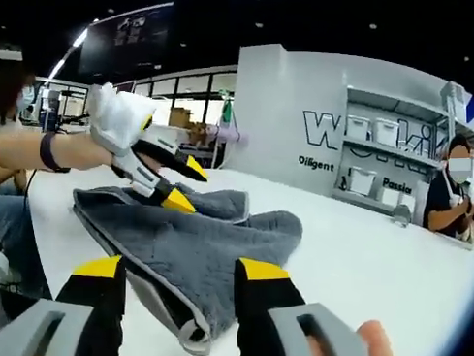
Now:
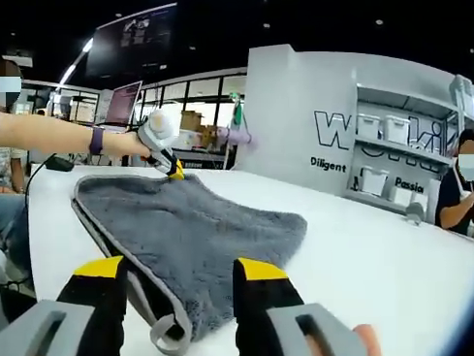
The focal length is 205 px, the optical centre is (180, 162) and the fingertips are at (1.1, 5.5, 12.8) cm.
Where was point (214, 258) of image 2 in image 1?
[217, 261]
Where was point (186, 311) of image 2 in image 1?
[200, 313]
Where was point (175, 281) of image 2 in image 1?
[185, 285]
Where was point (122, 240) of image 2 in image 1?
[126, 243]
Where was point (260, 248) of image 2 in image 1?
[257, 250]
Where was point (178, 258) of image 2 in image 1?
[182, 261]
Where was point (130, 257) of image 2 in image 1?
[134, 260]
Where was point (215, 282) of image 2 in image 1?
[221, 285]
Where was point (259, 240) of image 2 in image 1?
[257, 241]
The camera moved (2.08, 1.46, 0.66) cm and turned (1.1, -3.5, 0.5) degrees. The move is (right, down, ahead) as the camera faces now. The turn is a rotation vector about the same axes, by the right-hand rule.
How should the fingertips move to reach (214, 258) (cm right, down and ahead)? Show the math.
In image 1: (217, 261)
Lens distortion: too large to triangulate
Depth: about 21.4 cm
Right of the camera: about 3.9 cm
Down from the camera: about 11.0 cm
From the fingertips = (right, down, depth) - fingertips = (3.9, 11.0, 21.4) - (1.1, 5.5, 12.8) = (2.8, 5.5, 8.6) cm
Between the fingers? no
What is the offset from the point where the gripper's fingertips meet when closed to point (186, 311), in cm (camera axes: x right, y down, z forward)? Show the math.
In image 1: (200, 313)
Lens distortion: too large to triangulate
Depth: about 11.7 cm
Right of the camera: about 0.4 cm
Down from the camera: about 10.6 cm
From the fingertips = (right, down, depth) - fingertips = (0.4, 10.6, 11.7) - (1.1, 5.5, 12.8) = (-0.7, 5.1, -1.1) cm
Between the fingers? no
